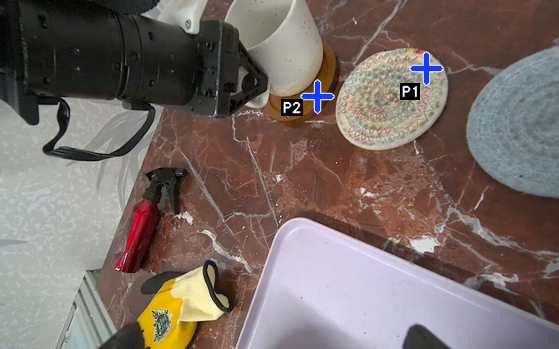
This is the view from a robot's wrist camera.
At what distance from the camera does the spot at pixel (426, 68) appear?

0.261 m

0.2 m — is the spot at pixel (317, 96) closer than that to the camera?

no

